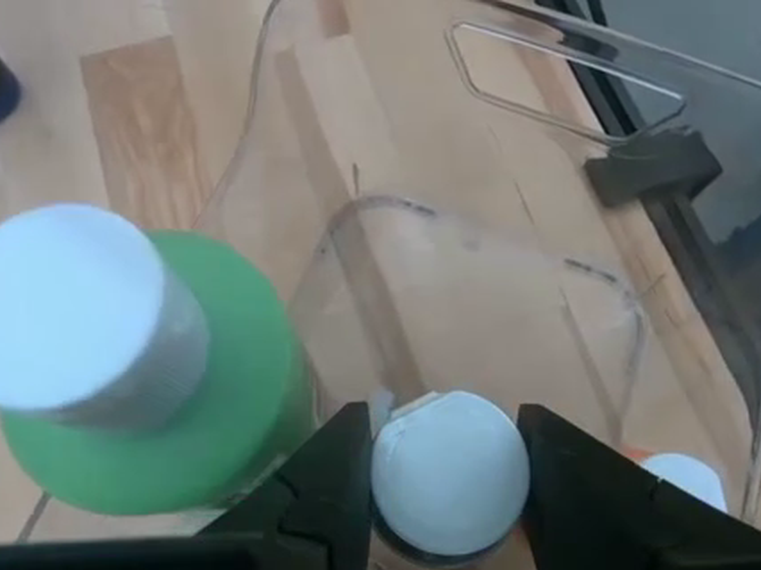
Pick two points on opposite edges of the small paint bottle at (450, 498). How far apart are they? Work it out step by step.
True size ≈ 2.6 cm
Opposite edges: (450, 392), (450, 556)
Apparent size = 556 - 392 = 164 px
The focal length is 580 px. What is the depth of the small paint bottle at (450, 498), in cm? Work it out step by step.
Distance = focal length * true size / apparent size = 580 * 2.6 / 164 = 9.2 cm
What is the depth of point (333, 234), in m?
0.257
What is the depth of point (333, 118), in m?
0.274
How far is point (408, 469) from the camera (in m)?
0.092
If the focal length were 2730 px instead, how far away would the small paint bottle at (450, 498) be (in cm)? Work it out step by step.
Distance = focal length * true size / apparent size = 2730 * 2.6 / 164 = 43.3 cm
